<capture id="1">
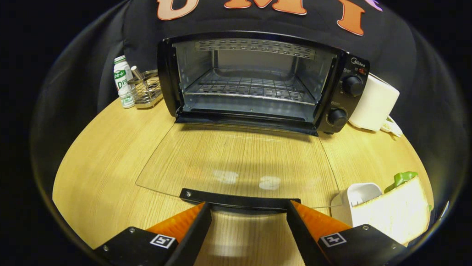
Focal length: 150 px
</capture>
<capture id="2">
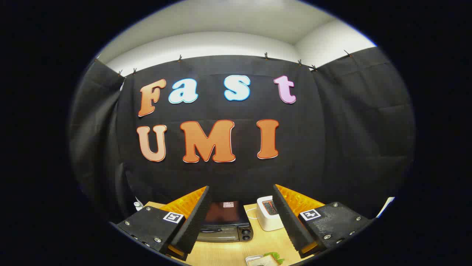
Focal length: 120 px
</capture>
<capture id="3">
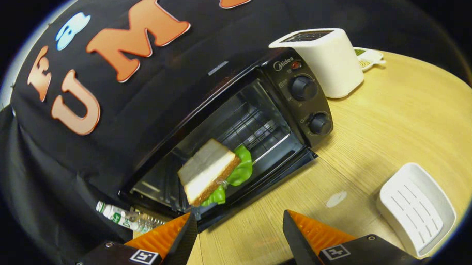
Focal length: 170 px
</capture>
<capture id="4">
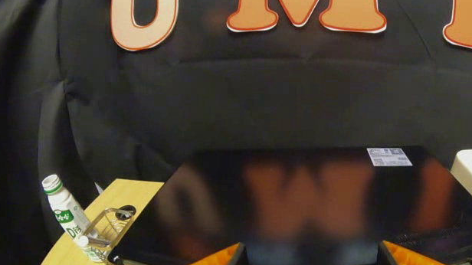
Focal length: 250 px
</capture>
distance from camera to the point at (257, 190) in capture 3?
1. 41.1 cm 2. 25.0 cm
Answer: 2. 25.0 cm
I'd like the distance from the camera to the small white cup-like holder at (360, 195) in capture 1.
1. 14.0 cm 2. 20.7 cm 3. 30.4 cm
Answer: 1. 14.0 cm
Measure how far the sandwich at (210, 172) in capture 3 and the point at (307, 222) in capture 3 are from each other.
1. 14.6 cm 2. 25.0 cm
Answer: 1. 14.6 cm
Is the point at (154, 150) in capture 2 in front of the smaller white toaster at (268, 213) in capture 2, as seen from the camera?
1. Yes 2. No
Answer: 2. No
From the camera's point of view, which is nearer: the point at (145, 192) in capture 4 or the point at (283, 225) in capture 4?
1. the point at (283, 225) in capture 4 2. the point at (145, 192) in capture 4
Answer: 1. the point at (283, 225) in capture 4
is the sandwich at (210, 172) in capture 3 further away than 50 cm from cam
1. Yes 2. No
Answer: 2. No
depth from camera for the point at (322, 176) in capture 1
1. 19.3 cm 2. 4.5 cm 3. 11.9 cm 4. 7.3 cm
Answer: 1. 19.3 cm
